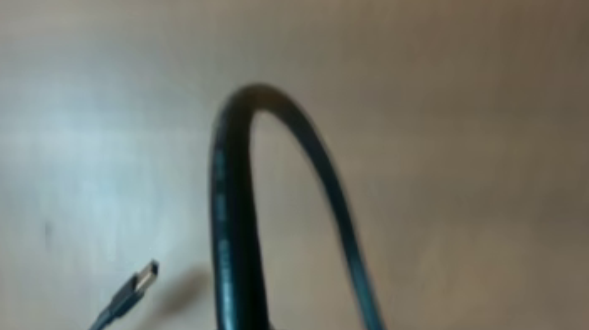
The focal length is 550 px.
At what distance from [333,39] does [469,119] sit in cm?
7.6

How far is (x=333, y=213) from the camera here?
25.8 centimetres

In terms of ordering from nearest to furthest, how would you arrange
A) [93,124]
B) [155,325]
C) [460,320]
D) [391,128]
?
[460,320]
[391,128]
[155,325]
[93,124]

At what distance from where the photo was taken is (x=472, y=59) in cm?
25.0

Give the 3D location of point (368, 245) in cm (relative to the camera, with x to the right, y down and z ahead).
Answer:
(3.3, 3.7, 25.1)

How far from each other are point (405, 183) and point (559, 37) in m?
0.090

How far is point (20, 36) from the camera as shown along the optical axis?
1.091 feet

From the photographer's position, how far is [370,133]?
258 millimetres

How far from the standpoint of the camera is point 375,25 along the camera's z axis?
0.265 m

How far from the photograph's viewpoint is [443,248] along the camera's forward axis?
0.792 ft

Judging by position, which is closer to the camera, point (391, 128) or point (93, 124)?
point (391, 128)

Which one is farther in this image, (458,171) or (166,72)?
(166,72)

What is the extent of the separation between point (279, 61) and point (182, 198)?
0.087 meters

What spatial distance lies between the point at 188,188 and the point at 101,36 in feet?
0.364

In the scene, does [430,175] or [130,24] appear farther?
[130,24]

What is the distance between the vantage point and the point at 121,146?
29.8 centimetres

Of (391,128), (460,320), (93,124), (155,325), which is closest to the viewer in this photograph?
(460,320)

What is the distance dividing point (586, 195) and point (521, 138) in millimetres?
34

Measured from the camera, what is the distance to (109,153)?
300mm

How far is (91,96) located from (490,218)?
0.223 m

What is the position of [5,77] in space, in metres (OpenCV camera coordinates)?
(-0.183, -0.055, 0.331)

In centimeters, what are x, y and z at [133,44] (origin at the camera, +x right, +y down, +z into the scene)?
(-9.3, -6.9, 30.6)

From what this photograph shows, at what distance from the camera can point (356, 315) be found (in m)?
0.248
